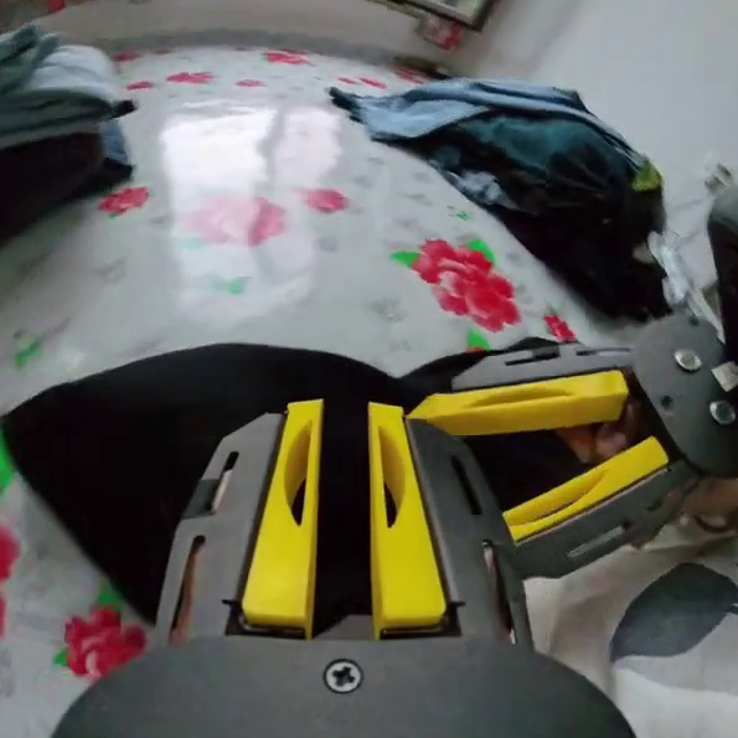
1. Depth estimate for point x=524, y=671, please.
I'd say 0.042 m.
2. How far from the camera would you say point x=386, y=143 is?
Roughly 0.838 m from the viewpoint.
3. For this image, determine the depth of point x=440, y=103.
Depth: 0.852 m.
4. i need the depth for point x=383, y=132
I'd estimate 0.837 m.
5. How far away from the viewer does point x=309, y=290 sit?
Approximately 0.461 m.
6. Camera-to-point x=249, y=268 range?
Roughly 0.449 m from the viewpoint.
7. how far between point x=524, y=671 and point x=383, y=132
Close to 1.057 m.
